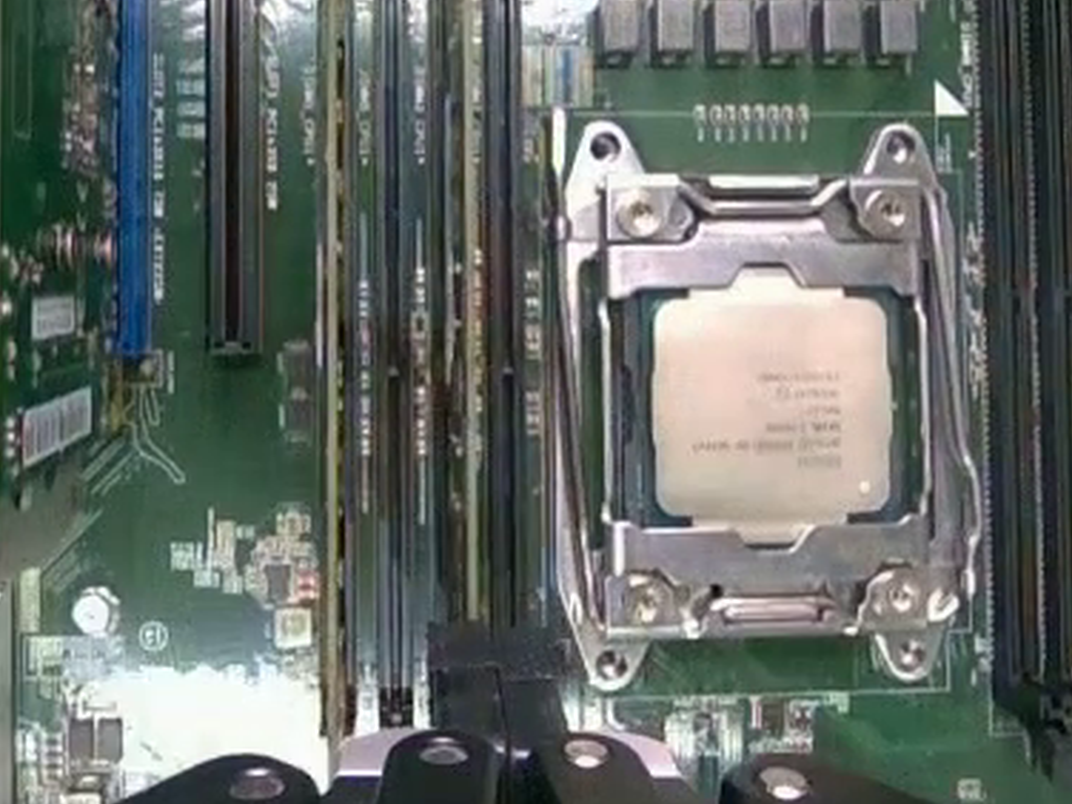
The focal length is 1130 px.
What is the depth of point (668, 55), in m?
0.207
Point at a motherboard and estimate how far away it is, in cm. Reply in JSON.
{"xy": [503, 98], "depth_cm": 20.7}
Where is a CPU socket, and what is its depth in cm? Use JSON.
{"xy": [756, 383], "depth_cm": 20.2}
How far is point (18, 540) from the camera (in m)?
0.152
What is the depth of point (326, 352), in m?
0.199
